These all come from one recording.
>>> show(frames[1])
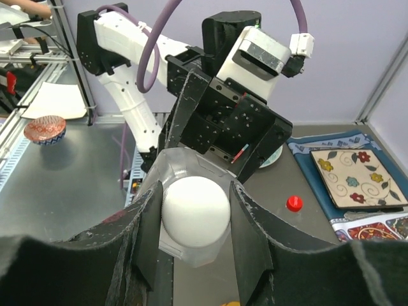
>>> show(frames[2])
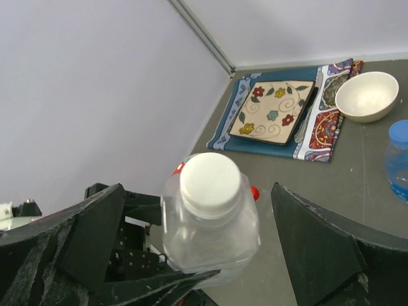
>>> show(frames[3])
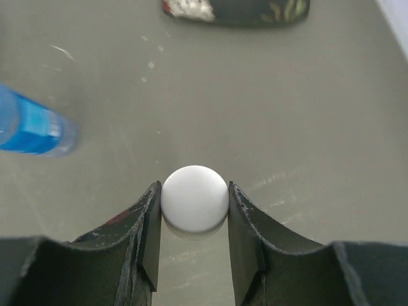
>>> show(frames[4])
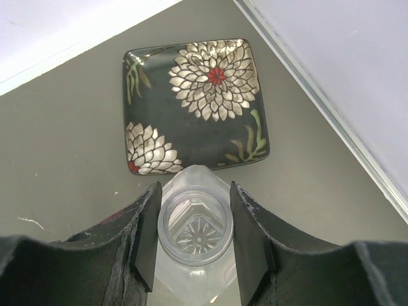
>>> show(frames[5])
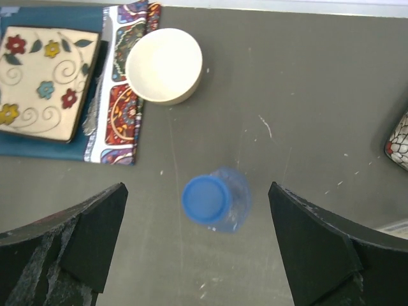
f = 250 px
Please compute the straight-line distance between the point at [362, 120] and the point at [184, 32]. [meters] 0.292 m
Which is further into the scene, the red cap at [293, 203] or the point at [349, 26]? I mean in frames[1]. the point at [349, 26]
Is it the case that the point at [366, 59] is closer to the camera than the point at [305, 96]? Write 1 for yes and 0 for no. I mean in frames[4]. 1
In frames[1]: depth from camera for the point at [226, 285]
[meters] 0.531 m
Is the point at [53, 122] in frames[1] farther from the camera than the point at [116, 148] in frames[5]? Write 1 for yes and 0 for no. 1
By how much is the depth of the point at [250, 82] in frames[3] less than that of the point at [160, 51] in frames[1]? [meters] 0.053 m
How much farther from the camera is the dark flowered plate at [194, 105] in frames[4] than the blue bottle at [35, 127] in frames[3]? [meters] 0.118 m
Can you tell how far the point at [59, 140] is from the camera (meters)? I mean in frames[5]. 0.418 m
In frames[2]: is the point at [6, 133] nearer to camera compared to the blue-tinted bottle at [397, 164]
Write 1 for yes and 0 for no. 0
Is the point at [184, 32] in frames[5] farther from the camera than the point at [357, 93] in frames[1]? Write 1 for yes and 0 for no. 0
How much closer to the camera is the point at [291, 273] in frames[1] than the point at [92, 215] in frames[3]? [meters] 0.266 m
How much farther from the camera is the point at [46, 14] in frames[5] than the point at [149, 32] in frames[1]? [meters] 0.086 m
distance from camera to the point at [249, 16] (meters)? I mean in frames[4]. 0.421 m
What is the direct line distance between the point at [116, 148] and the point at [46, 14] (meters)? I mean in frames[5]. 0.331 m
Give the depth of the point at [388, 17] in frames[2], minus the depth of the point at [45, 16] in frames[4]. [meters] 0.197 m
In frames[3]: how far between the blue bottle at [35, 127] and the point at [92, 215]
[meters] 0.129 m
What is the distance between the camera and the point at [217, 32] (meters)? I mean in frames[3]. 0.343 m
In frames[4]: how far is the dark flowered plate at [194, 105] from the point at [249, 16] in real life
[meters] 0.194 m
